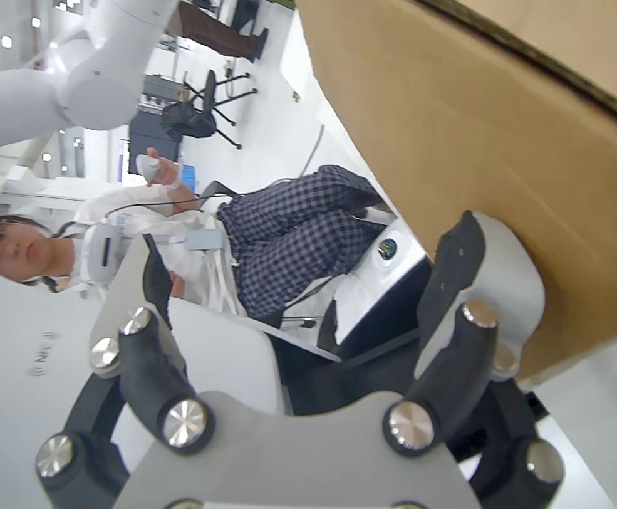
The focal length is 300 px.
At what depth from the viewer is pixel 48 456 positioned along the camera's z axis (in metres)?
0.06

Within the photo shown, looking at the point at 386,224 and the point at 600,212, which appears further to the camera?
the point at 386,224

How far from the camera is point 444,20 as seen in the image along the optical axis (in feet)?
0.26

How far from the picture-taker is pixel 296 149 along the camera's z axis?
2.02 meters

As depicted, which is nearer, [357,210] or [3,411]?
[3,411]

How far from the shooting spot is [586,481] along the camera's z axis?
0.20 metres

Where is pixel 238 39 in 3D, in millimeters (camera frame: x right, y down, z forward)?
(-649, -1928, 2459)

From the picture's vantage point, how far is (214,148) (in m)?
3.70

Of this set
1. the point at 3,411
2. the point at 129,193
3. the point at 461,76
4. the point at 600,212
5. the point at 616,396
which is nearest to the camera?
the point at 600,212

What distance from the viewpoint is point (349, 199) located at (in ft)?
2.37

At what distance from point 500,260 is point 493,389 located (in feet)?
0.11

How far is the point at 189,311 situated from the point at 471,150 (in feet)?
1.14

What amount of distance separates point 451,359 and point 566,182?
0.05m

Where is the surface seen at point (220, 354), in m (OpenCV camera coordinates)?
(-0.098, 0.108, 0.336)

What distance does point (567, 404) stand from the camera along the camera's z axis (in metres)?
0.19

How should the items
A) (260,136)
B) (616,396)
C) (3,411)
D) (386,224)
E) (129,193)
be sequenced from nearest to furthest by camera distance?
(616,396) → (3,411) → (386,224) → (129,193) → (260,136)

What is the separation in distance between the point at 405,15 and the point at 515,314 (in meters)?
0.10

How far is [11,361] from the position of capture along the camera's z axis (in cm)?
23.0

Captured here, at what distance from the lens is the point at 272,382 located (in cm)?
36.0

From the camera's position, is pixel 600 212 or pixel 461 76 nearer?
pixel 600 212

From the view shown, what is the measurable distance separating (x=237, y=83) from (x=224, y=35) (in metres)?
0.68

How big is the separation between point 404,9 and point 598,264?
9.6cm

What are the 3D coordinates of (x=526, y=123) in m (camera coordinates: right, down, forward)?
(0.053, -0.032, 0.068)
